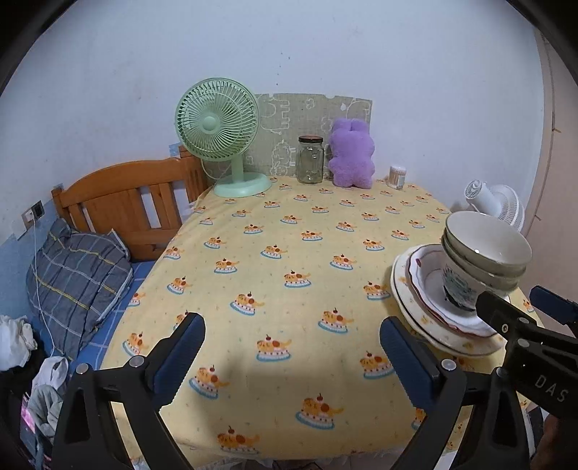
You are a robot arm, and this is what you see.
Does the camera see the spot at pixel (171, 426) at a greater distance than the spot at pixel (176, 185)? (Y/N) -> N
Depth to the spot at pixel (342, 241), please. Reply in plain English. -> About 15.6 inches from the camera.
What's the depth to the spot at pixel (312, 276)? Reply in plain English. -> The depth is 12.8 inches.
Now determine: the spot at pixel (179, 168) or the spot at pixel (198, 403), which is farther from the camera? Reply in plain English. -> That would be the spot at pixel (179, 168).
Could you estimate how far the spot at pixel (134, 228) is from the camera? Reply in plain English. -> About 31.0 inches.
